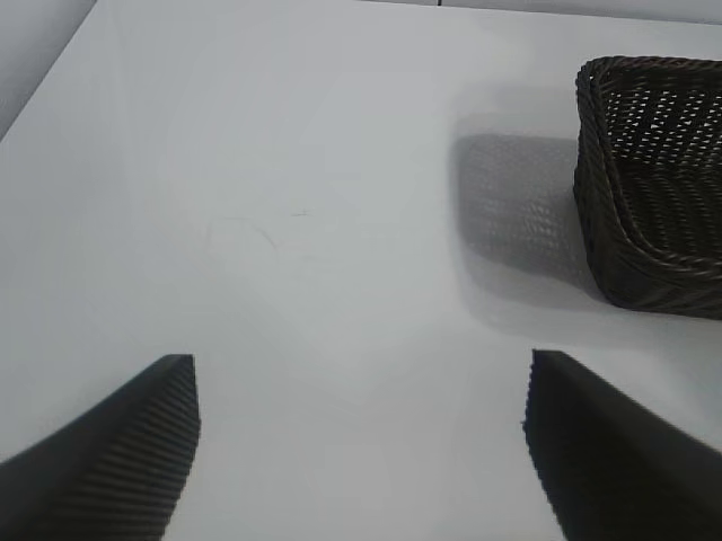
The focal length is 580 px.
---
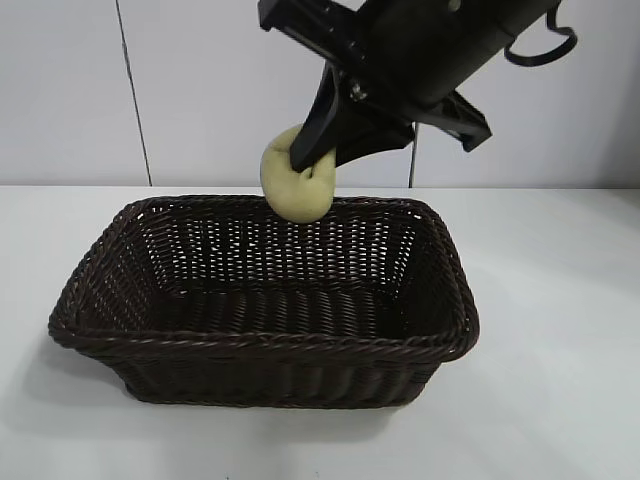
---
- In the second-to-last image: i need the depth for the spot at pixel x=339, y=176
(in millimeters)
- 487 mm
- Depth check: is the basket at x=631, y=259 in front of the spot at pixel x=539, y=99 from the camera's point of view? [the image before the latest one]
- Yes
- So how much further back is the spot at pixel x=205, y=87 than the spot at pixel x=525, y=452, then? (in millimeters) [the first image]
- 196 mm
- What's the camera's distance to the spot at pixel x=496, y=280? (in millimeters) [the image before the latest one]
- 430 mm
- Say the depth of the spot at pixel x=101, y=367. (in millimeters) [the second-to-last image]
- 371 mm
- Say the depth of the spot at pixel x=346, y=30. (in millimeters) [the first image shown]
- 618 mm
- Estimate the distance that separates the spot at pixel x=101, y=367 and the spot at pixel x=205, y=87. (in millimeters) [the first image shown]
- 290 mm
